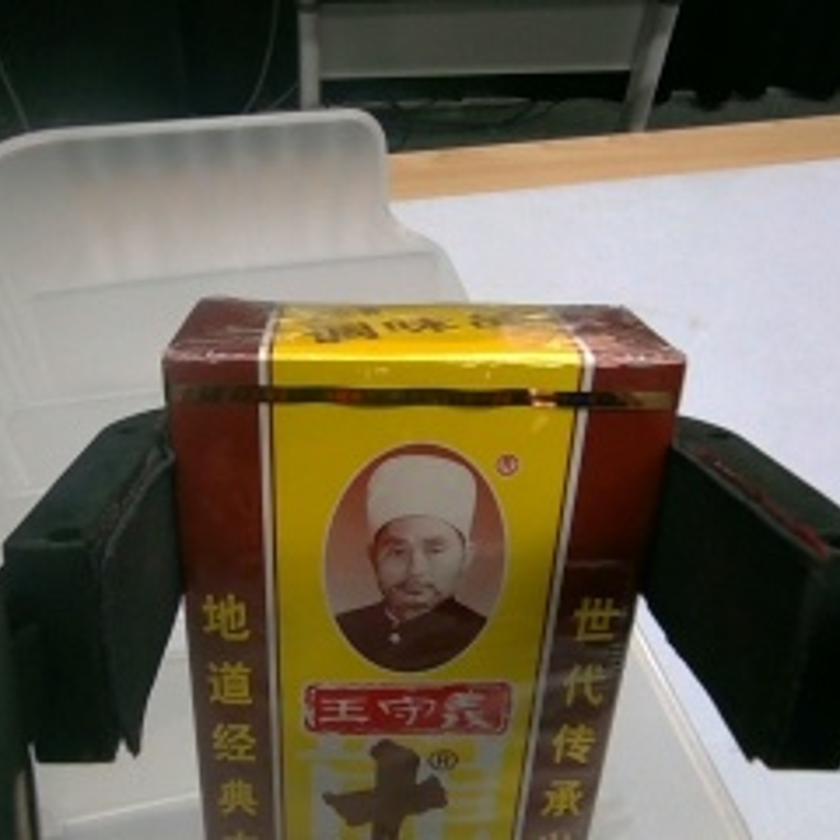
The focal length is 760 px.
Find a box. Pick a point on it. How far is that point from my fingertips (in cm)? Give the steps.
Where the fingertips would meet: pixel (401, 471), depth ≈ 11.4 cm
Box: pixel (421, 446), depth ≈ 8.1 cm
Forward = object depth − fingertip depth = 8.1 − 11.4 = -3.3 cm
Right of the fingertips ≈ 0.0 cm
Down from the fingertips ≈ -0.5 cm
Straight-line distance = √(forward² + right² + down²) = √((-3.3)² + 0.0² + (-0.5)²) = 3.3 cm
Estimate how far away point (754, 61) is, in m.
1.972
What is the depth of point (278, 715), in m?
0.090
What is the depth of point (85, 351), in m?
0.235
